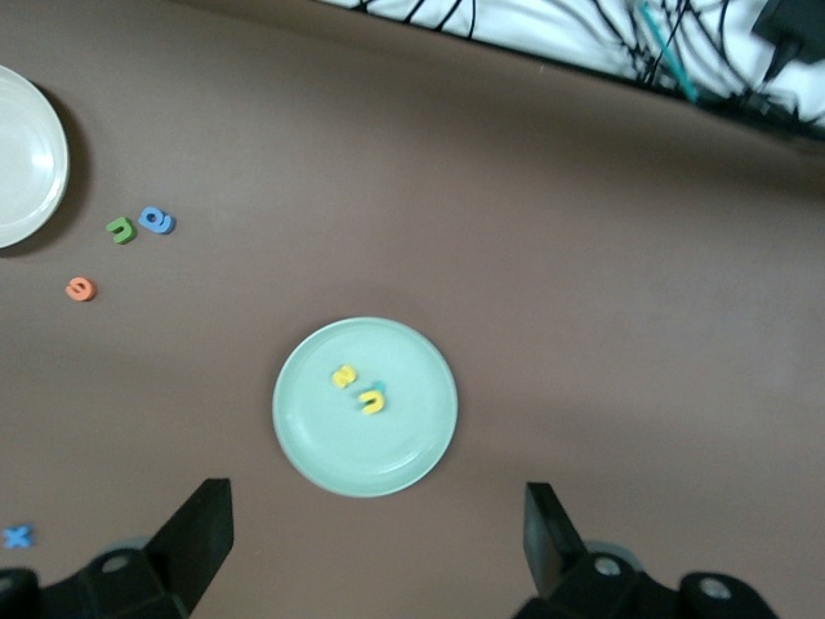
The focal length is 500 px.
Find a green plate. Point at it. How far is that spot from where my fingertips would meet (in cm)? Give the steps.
Where the fingertips would meet: at (382, 493), depth ~ 16.4 cm
Green plate: at (393, 454), depth ~ 56.5 cm
Ahead = object depth - fingertip depth = 56.5 - 16.4 = 40.1 cm
Right of the fingertips ~ -1.4 cm
Down from the fingertips ~ 10.2 cm
Distance = sqrt(ahead**2 + right**2 + down**2) = sqrt(40.1**2 + (-1.4)**2 + 10.2**2) = 41.4 cm
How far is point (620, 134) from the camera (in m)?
0.557
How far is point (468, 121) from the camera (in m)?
0.554
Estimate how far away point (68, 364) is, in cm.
56.1
